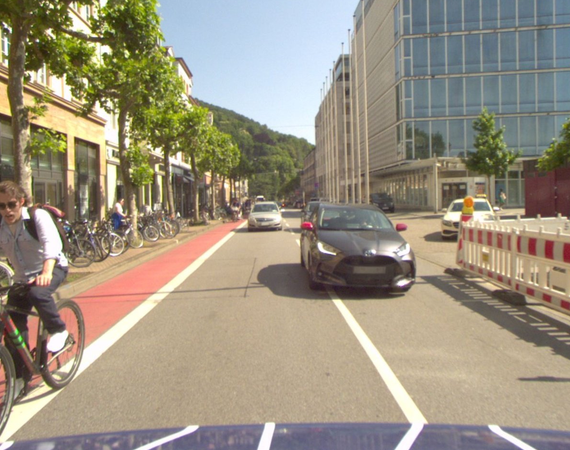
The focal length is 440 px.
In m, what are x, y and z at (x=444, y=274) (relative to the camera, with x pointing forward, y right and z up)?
(10.18, 3.61, -1.13)

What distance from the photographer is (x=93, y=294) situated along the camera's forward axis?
26.8 feet

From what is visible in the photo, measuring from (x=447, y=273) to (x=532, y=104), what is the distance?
39.9m

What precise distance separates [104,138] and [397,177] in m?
35.5

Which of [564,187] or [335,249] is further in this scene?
[564,187]

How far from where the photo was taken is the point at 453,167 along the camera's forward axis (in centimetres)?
3605

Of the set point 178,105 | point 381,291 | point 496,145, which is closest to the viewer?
point 381,291

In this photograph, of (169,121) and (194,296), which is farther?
(169,121)

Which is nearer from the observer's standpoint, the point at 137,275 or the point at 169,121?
the point at 137,275

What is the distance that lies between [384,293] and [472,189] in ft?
106

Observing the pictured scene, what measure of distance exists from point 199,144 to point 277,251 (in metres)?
8.52

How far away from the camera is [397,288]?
7.61m

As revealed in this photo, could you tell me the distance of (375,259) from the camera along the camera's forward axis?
7489mm

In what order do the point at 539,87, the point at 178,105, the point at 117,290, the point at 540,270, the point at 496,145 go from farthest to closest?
the point at 539,87 > the point at 496,145 > the point at 178,105 > the point at 117,290 > the point at 540,270

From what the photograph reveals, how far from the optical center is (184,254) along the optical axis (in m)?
14.1

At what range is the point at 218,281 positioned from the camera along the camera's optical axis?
9284 mm

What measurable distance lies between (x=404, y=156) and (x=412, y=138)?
205cm

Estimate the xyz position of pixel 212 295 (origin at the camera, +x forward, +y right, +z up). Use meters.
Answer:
(7.94, -1.34, -1.28)

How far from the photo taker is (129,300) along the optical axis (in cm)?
775

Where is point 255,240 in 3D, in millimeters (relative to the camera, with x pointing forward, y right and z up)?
(17666, -1255, -634)

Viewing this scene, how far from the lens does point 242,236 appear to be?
19.8m

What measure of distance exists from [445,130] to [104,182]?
33.5m

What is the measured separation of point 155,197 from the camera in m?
35.2
